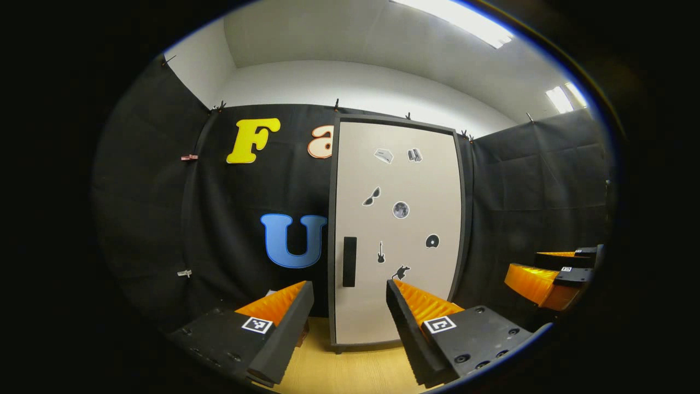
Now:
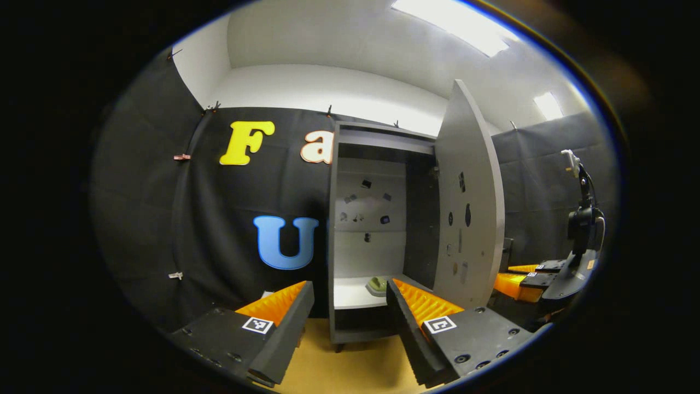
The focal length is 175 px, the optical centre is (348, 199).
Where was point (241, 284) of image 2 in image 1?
[249, 283]
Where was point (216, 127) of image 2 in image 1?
[223, 126]
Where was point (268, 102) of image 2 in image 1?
[274, 98]
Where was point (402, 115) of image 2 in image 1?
[414, 106]
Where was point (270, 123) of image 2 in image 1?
[275, 120]
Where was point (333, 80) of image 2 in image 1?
[339, 73]
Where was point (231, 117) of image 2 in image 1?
[236, 116]
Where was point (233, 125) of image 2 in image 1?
[238, 123]
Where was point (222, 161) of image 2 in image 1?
[228, 159]
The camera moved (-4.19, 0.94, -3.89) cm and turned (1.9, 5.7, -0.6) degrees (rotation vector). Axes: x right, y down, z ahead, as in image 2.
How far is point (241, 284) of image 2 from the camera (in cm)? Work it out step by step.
Match in image 1: (249, 283)
Lens distortion: too large to triangulate
Estimated depth: about 72.0 cm
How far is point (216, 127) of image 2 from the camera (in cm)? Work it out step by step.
Match in image 1: (223, 126)
Lens distortion: too large to triangulate
Estimated depth: about 78.8 cm
